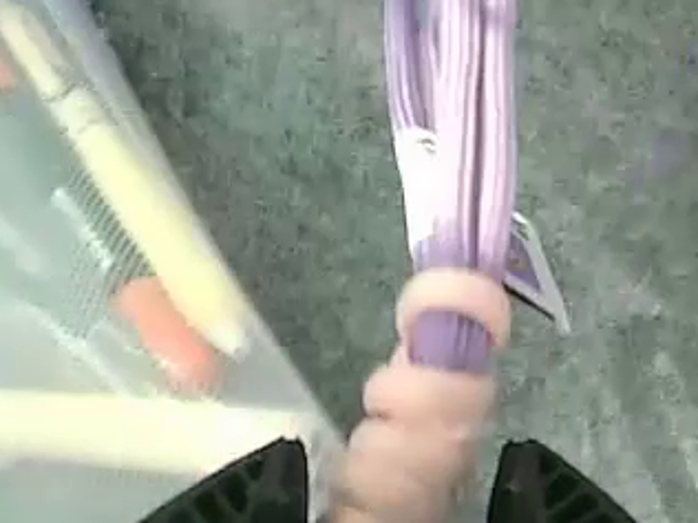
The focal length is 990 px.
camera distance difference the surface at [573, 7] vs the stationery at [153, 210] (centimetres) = 7
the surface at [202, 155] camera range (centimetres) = 27
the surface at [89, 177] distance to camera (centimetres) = 22
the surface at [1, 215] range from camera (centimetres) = 22
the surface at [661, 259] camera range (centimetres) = 27
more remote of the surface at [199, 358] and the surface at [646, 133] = surface at [646, 133]
